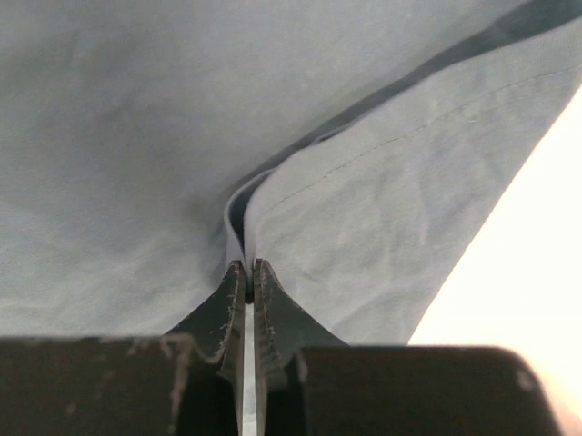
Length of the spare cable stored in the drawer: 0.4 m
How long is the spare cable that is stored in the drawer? 0.4 m
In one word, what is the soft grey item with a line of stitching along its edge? fabric
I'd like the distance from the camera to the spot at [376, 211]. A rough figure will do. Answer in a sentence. The camera sees the spot at [376, 211] at a depth of 17 centimetres.
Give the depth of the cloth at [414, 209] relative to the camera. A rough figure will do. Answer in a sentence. The camera sees the cloth at [414, 209] at a depth of 17 centimetres.
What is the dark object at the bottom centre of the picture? a two-fingered gripper
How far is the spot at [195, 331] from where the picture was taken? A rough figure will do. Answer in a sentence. The spot at [195, 331] sits 8 centimetres from the camera.
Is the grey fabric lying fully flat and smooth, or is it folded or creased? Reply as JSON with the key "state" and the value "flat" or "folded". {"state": "folded"}
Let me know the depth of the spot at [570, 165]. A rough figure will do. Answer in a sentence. The range from the camera to the spot at [570, 165] is 18 centimetres.
